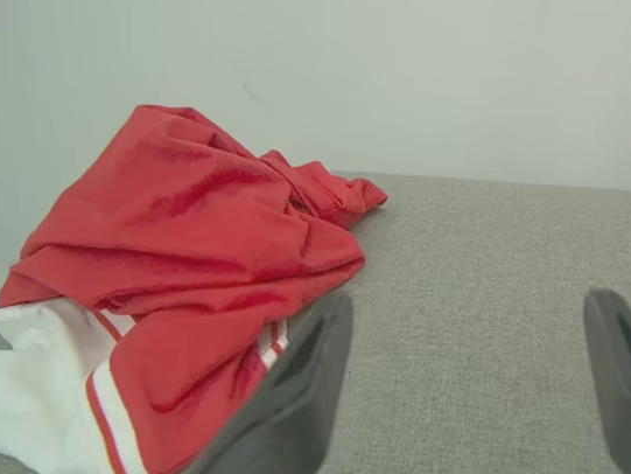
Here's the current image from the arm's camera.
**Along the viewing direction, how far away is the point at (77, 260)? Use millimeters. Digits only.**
309

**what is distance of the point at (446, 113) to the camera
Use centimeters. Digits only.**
62.1

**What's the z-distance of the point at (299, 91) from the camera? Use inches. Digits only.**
26.3

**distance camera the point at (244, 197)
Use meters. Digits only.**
0.323

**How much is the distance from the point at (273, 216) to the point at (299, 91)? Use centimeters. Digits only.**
39.0

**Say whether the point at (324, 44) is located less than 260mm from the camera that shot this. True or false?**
False

